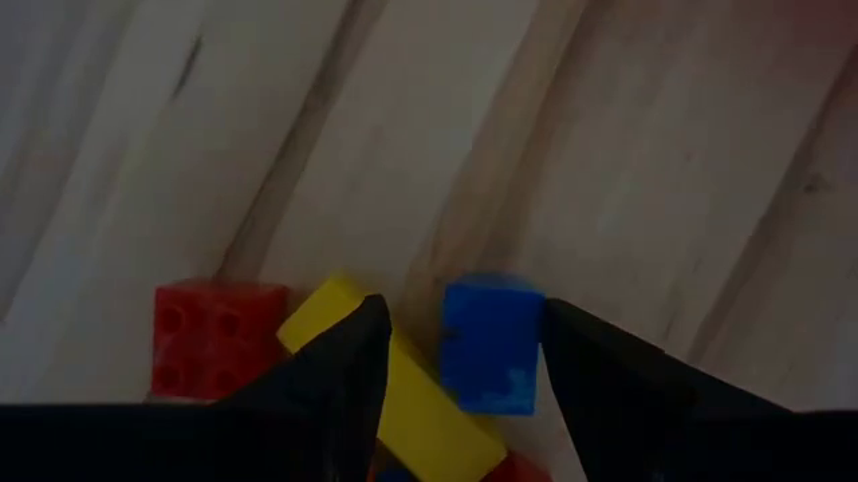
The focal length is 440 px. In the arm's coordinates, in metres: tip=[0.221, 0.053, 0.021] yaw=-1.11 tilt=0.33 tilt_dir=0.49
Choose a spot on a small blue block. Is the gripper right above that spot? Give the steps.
Small blue block: pixel (492, 351)
Spot straight below the gripper: (472, 320)
Gap right in the picture ~ 0.005 m
Gap up in the picture ~ -0.008 m
Picture right, in the arm's axes = (cos(yaw), sin(yaw)) = (cos(-1.11), sin(-1.11)) = (0.445, -0.896)
Picture up, in the arm's axes = (-sin(yaw), cos(yaw)) = (0.896, 0.445)
Move = gap right * picture right + gap up * picture up = 0.005 * (0.445, -0.896) + (-0.008) * (0.896, 0.445) = (-0.005, -0.008) m
New position = tip + move = (0.221, 0.053) + (-0.005, -0.008) = (0.216, 0.045) m
Distance to move = sqrt((-0.005)**2 + (-0.008)**2) = 0.009 m
Lined up (within 0.02 m)? 0.009 < 0.02, so yes
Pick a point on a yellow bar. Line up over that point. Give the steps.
Yellow bar: pixel (402, 400)
Spot straight below the gripper: (472, 320)
Gap right in the picture ~ -0.018 m
Gap up in the picture ~ -0.023 m
Picture right, in the arm's axes = (cos(yaw), sin(yaw)) = (cos(-1.11), sin(-1.11)) = (0.445, -0.896)
Picture up, in the arm's axes = (-sin(yaw), cos(yaw)) = (0.896, 0.445)
Move = gap right * picture right + gap up * picture up = -0.018 * (0.445, -0.896) + (-0.023) * (0.896, 0.445) = (-0.029, 0.006) m
New position = tip + move = (0.221, 0.053) + (-0.029, 0.006) = (0.192, 0.059) m
Distance to move = sqrt((-0.029)**2 + 0.006**2) = 0.030 m
Lined up before the move (within 0.02 m)? 0.030 >= 0.02, so no
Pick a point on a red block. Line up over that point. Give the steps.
Red block: pixel (215, 338)
Spot straight below the gripper: (472, 320)
Gap right in the picture ~ -0.072 m
Gap up in the picture ~ -0.008 m
Picture right, in the arm's axes = (cos(yaw), sin(yaw)) = (cos(-1.11), sin(-1.11)) = (0.445, -0.896)
Picture up, in the arm's axes = (-sin(yaw), cos(yaw)) = (0.896, 0.445)
Move = gap right * picture right + gap up * picture up = -0.072 * (0.445, -0.896) + (-0.008) * (0.896, 0.445) = (-0.039, 0.061) m
New position = tip + move = (0.221, 0.053) + (-0.039, 0.061) = (0.182, 0.114) m
Distance to move = sqrt((-0.039)**2 + 0.061**2) = 0.072 m
Lined up before the move (within 0.02 m)? 0.072 >= 0.02, so no
